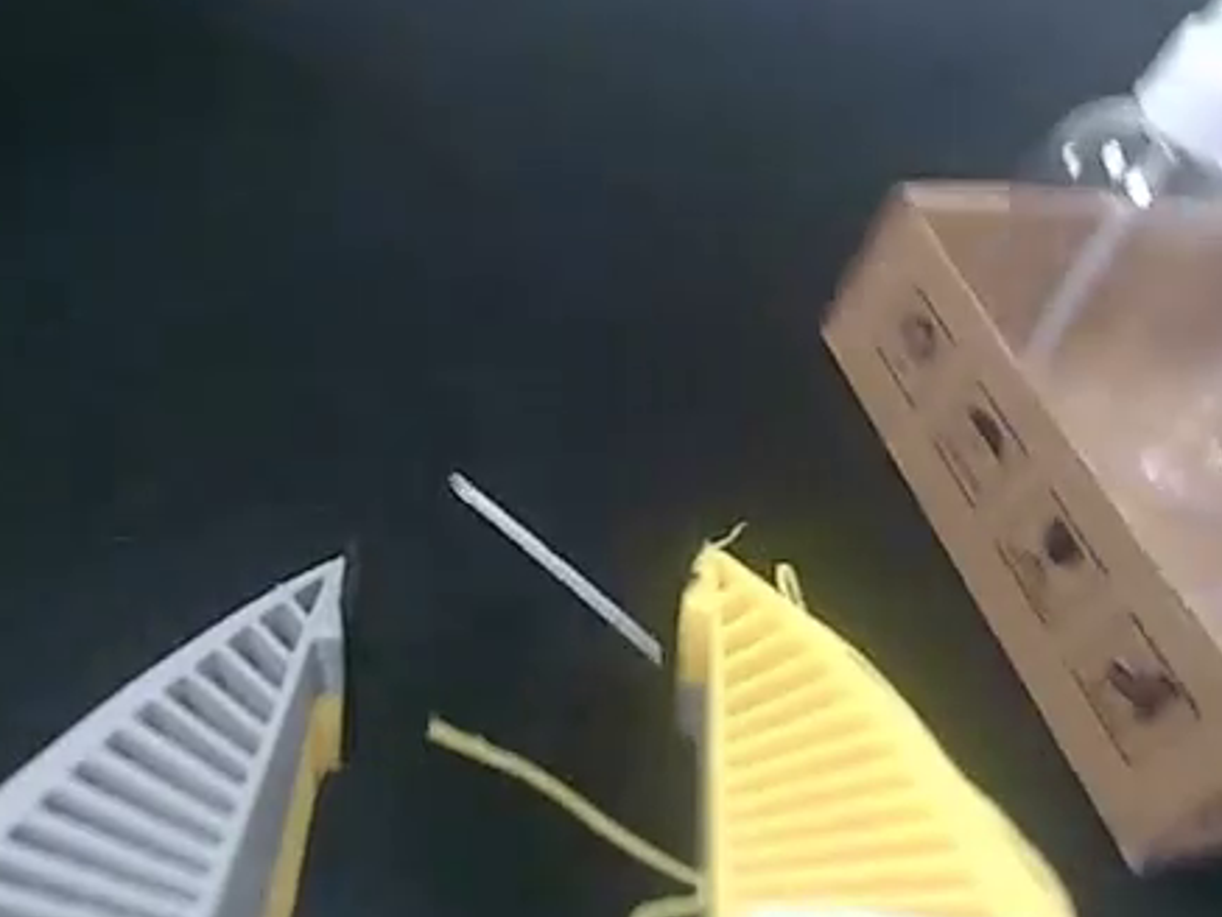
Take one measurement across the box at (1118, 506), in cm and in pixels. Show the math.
Physical span ≈ 13.5 cm
Edge pixels: (1118, 269), (1118, 842)
Apparent span = 842 - 269 = 573 px
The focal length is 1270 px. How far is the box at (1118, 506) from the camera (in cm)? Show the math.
Distance from the camera = focal length × physical span / apparent span = 1270 × 13.5 / 573 = 29.9 cm
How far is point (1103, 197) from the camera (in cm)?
29.2
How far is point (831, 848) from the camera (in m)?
0.089
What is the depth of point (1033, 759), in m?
0.275
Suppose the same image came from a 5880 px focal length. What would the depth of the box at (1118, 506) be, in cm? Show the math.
Distance from the camera = focal length × physical span / apparent span = 5880 × 13.5 / 573 = 138.5 cm
